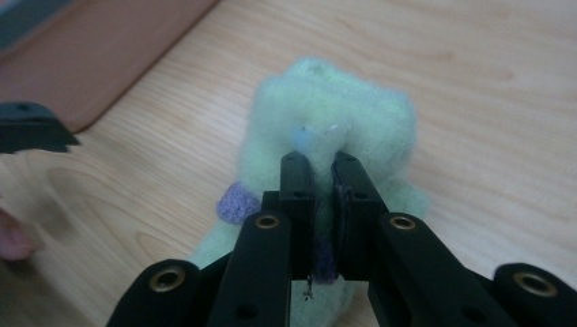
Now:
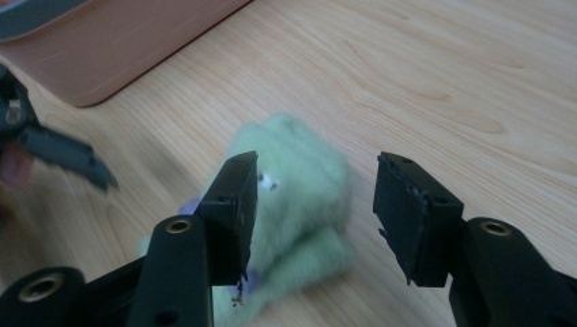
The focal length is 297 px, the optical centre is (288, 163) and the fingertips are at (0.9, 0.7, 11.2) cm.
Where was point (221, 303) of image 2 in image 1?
[296, 298]
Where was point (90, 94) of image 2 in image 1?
[79, 117]
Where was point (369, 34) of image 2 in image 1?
[357, 8]
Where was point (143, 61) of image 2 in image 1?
[131, 71]
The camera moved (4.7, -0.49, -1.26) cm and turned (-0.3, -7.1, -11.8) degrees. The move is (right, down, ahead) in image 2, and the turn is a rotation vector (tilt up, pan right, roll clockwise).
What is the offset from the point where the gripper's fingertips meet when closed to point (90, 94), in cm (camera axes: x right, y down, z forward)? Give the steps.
Match in image 1: (79, 117)
Lens distortion: small
Corrected for the turn = (79, 117) rotated by (0.3, 7.1, 11.8) degrees = (142, 84)
Shift in x = 142 - 90 = 52 px
Pixels from centre = 142 - 288 = -146 px
Depth = (focal length * move right - pixels from centre * move ahead) / shift = (297 * 4.7 - (-146) * (-1.26)) / 52 = (1395.9 - 183.96) / 52 = 1211.94 / 52 = 23.3 cm
Right of the camera = (x - centre x) * depth / focal length = (90 - 288) * 23.3 / 297 = -15.5 cm
Down from the camera = (y - centre y) * depth / focal length = (94 - 163) * 23.3 / 297 = -5.4 cm
From the fingertips = (right, down, depth) - fingertips = (-15.5, -5.4, 23.3) - (0.9, 0.7, 11.2) = (-16.4, -6.1, 12.1) cm
If I closed now, would that point be between the fingertips? no
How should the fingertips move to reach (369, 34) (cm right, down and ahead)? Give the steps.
Match in image 1: (357, 8)
Lens distortion: small
Corrected for the turn = (357, 8) rotated by (0.3, 7.1, 11.8) degrees = (430, 21)
Shift in x = 430 - 369 = 61 px
Pixels from centre = 430 - 288 = 142 px
Depth = (focal length * move right - pixels from centre * move ahead) / shift = (297 * 4.7 - 142 * (-1.26)) / 61 = (1395.9 - (-178.92)) / 61 = 1574.82 / 61 = 25.8 cm
Right of the camera = (x - centre x) * depth / focal length = (369 - 288) * 25.8 / 297 = 7.0 cm
Down from the camera = (y - centre y) * depth / focal length = (34 - 163) * 25.8 / 297 = -11.2 cm
From the fingertips = (right, down, depth) - fingertips = (7.0, -11.2, 25.8) - (0.9, 0.7, 11.2) = (6.1, -11.9, 14.6) cm
If I closed now, would that point be between the fingertips? no
